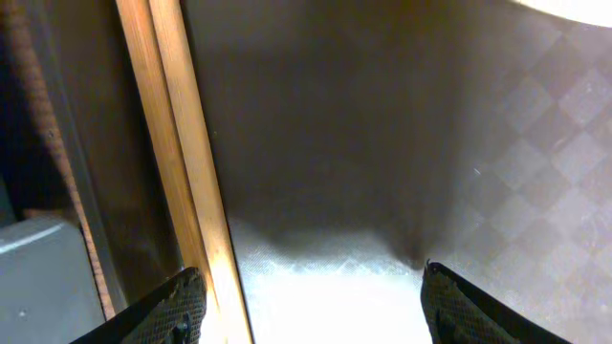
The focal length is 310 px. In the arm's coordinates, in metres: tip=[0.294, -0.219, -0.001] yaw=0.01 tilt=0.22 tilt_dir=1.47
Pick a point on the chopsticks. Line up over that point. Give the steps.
Chopsticks: at (198, 143)
Going straight down, the gripper lands at: (305, 269)
Error right in the picture ≈ -0.031 m
Error up in the picture ≈ 0.041 m
Picture right, in the arm's axes = (cos(yaw), sin(yaw)) = (cos(0.01), sin(0.01)) = (1.000, 0.010)
Picture up, in the arm's axes = (-sin(yaw), cos(yaw)) = (-0.010, 1.000)
Move = error right · picture right + error up · picture up = -0.031 · (1.000, 0.010) + 0.041 · (-0.010, 1.000) = (-0.031, 0.041) m
New position = tip + move = (0.294, -0.219) + (-0.031, 0.041) = (0.263, -0.178) m
Distance to move = √((-0.031)² + 0.041²) = 0.051 m
Lined up before the move (within 0.02 m)? 0.051 ≥ 0.02, so no
